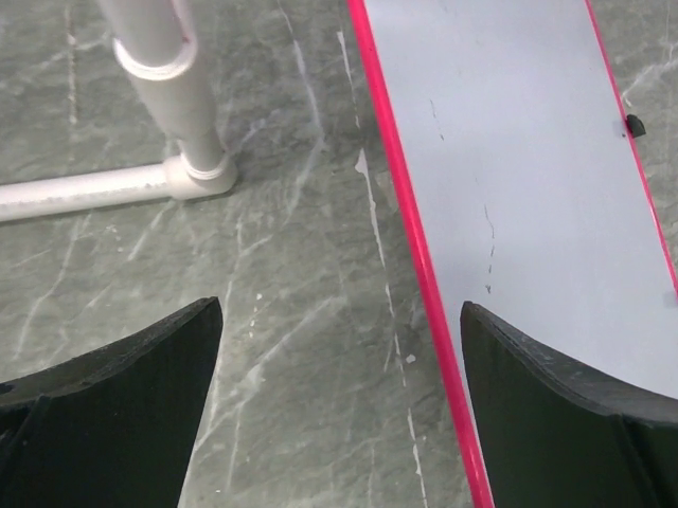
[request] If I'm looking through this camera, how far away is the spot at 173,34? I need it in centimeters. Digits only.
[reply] 18.9
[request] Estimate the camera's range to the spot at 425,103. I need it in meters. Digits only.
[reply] 0.205
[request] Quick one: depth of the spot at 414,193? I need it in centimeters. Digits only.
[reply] 18.7
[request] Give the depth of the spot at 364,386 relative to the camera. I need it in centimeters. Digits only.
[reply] 35.1
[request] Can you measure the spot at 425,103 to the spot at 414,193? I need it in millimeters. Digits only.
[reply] 47
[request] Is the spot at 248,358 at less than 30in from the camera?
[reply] Yes
